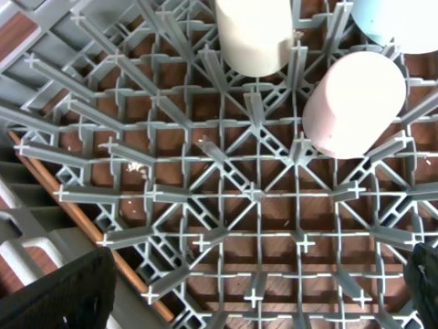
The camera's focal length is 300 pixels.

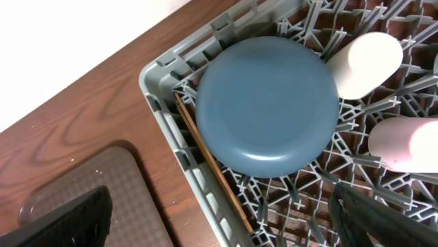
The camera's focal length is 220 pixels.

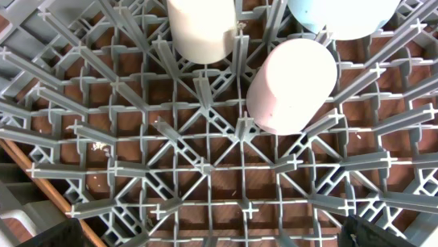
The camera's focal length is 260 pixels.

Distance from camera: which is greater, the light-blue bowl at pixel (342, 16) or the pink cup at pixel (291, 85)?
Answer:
The light-blue bowl
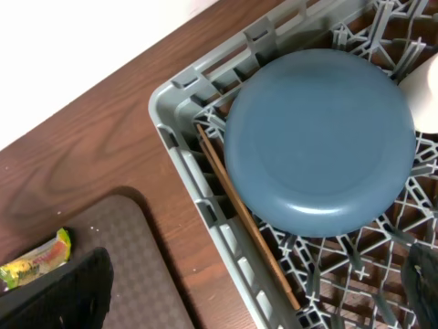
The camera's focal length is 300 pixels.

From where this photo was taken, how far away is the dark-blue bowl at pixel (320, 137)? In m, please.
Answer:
0.272 metres
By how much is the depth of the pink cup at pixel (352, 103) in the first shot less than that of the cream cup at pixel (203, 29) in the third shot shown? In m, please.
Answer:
0.037 metres
